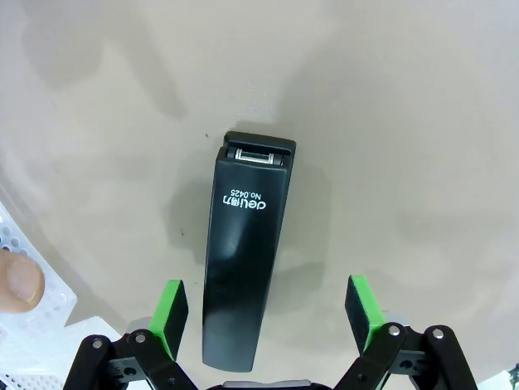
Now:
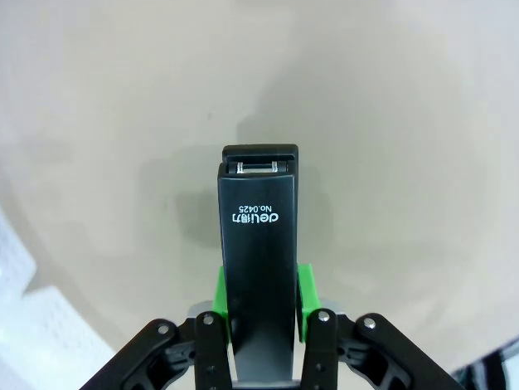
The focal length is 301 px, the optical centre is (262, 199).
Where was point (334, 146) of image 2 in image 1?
[352, 147]
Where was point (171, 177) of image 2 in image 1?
[182, 205]
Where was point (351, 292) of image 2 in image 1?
[397, 299]
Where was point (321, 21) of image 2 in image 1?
[307, 6]
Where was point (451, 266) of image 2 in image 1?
[505, 259]
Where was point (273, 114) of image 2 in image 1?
[275, 123]
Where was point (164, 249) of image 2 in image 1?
[192, 274]
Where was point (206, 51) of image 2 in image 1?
[187, 67]
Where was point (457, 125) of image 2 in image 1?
[493, 100]
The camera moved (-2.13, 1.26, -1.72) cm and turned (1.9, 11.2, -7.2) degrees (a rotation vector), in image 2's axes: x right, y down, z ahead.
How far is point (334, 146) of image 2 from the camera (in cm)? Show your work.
Same point in image 1: (352, 147)
Lens distortion: small
Without the rotation = (352, 147) rotated by (-1.9, -11.2, 7.2) degrees = (295, 167)
Parallax in x = 295 - 334 = -39 px
Pixels from centre = 295 - 262 = 33 px
Depth = (focal length * move right - pixels from centre * move ahead) / parallax = (301 * (-2.13) - 33 * (-1.72)) / (-39) = (-641.13 - (-56.76)) / (-39) = -584.37 / (-39) = 15.0 cm
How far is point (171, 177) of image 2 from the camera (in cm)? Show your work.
Same point in image 1: (182, 205)
Lens distortion: small
Without the rotation = (182, 205) rotated by (-1.9, -11.2, 7.2) degrees = (114, 201)
Parallax in x = 114 - 171 = -57 px
Pixels from centre = 114 - 262 = -148 px
Depth = (focal length * move right - pixels from centre * move ahead) / parallax = (301 * (-2.13) - (-148) * (-1.72)) / (-57) = (-641.13 - 254.56) / (-57) = -895.69 / (-57) = 15.7 cm
